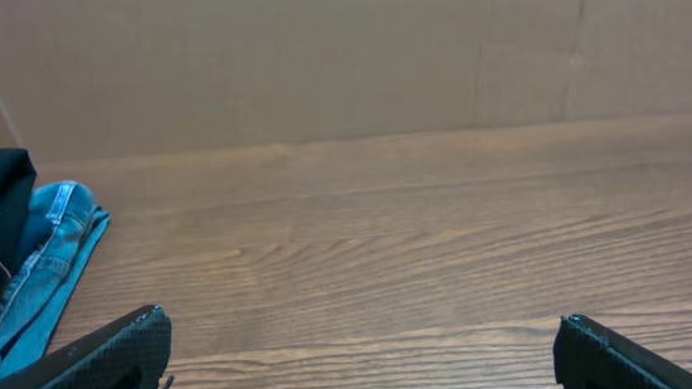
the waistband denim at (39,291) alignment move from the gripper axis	26 cm left; 15 cm down
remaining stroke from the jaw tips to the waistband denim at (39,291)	18 cm
